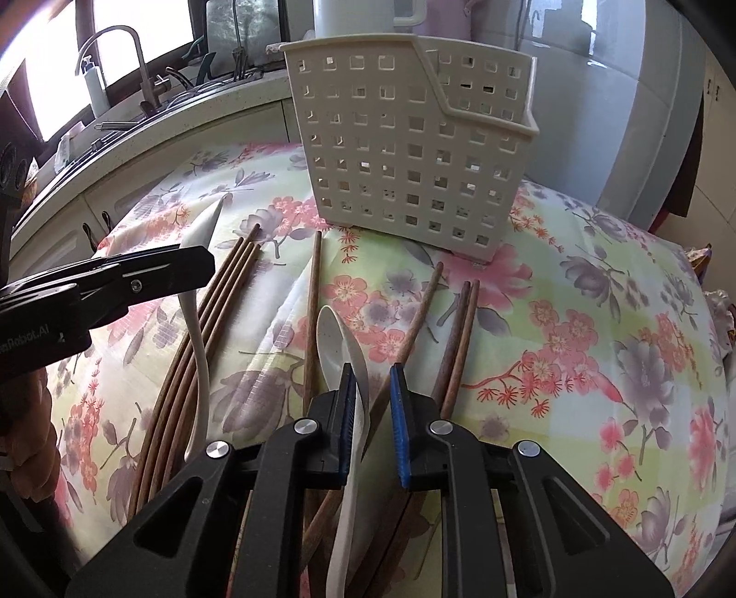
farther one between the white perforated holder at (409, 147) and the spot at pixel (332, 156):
spot at pixel (332, 156)
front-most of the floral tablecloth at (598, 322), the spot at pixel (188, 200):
floral tablecloth at (598, 322)
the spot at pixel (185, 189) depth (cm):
29.6
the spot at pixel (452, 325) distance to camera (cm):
16.7
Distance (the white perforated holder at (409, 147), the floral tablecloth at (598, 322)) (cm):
18.1
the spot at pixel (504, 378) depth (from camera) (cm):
14.6
